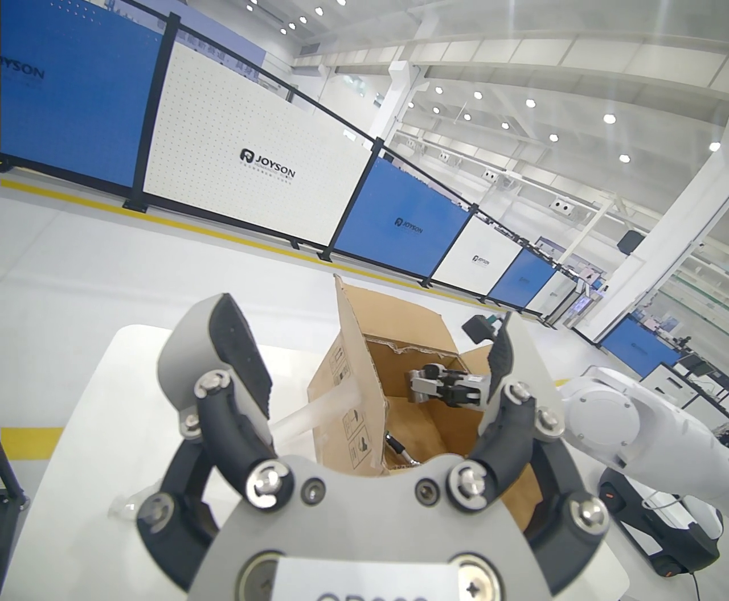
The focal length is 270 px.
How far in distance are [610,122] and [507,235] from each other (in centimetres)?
620.7

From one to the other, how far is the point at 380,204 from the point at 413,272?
1.027 metres

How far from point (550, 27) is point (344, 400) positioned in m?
9.858

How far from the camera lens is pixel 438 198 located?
9.173 ft

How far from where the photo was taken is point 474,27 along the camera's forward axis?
6.886 m

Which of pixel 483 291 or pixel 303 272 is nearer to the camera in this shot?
pixel 303 272

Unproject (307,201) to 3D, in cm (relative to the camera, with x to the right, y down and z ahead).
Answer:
(-53.8, -84.4, 229.8)

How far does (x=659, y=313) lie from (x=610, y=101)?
5480 mm

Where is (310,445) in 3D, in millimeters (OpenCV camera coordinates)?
(-99, 241, 445)

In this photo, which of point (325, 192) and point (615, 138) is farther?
point (615, 138)

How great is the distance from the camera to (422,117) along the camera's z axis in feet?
30.963

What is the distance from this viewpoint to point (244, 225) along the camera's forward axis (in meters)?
2.231

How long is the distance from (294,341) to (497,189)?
892.5 centimetres

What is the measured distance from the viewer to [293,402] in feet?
1.626

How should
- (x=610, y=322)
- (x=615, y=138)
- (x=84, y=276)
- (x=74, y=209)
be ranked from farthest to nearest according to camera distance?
1. (x=615, y=138)
2. (x=610, y=322)
3. (x=74, y=209)
4. (x=84, y=276)

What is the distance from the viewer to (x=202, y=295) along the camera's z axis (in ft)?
4.829

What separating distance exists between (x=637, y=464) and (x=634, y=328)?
756.1cm

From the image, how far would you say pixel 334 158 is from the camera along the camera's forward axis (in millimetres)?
2162

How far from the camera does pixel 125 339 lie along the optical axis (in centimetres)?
42.9

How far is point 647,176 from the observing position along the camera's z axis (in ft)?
20.444

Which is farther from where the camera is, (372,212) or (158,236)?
(372,212)

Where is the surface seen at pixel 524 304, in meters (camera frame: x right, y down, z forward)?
(2.763, 0.063, 4.866)

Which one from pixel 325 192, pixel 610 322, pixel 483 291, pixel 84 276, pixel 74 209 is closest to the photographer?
pixel 84 276
